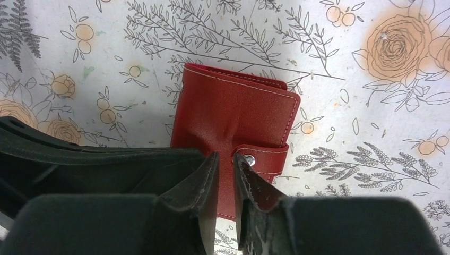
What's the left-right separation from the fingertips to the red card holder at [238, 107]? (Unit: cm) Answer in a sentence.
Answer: Taken left-right from the claw, the red card holder is located 0.8 cm to the right.
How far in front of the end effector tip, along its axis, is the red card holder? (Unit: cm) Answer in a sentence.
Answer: Only counting the approach direction, the red card holder is forward of the fingertip plane by 2.5 cm.
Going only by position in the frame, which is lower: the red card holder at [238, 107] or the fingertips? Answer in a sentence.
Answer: In the frame, the fingertips appear lower than the red card holder at [238, 107].
